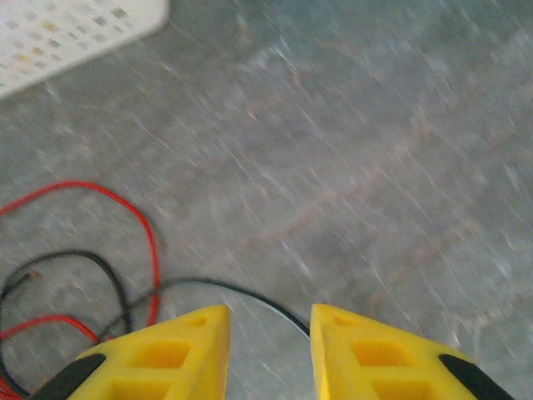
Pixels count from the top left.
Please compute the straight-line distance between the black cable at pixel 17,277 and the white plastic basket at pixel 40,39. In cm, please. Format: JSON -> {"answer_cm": 14.1}
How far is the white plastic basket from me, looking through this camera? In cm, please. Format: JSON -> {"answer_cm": 17.0}
